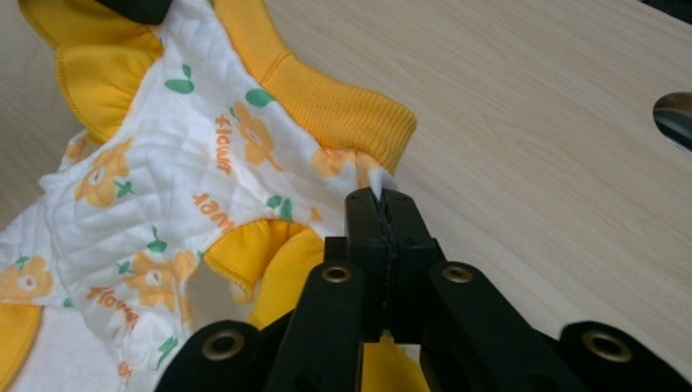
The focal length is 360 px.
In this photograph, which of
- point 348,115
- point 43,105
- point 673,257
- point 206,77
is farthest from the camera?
point 43,105

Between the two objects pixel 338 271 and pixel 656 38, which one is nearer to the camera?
pixel 338 271

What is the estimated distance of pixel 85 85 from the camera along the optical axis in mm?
153

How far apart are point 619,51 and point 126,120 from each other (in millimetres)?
310

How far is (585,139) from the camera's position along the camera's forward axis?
216 millimetres

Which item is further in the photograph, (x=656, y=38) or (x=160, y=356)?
(x=656, y=38)

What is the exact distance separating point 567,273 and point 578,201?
1.74 inches

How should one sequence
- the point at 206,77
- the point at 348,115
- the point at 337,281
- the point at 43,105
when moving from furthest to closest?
the point at 43,105
the point at 206,77
the point at 348,115
the point at 337,281

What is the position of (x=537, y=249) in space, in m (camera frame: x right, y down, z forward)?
(0.102, 0.028, 0.187)

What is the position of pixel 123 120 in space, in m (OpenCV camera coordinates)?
(-0.100, -0.034, 0.158)

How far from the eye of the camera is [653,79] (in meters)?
0.235

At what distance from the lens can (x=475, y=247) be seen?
0.188 meters

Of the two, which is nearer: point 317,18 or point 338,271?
point 338,271

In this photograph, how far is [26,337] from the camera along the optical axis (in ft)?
0.564

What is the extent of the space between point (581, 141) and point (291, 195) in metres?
0.194

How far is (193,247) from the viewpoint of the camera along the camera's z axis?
0.113 meters

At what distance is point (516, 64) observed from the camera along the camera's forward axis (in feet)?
0.801

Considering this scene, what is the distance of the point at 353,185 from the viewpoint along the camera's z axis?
9.5 cm

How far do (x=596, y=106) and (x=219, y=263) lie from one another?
245 mm

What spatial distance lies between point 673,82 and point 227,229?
0.295 m

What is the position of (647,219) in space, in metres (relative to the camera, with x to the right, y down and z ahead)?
(0.165, 0.013, 0.192)

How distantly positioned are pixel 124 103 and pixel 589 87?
0.274 metres

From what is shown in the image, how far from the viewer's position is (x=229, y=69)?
120 mm
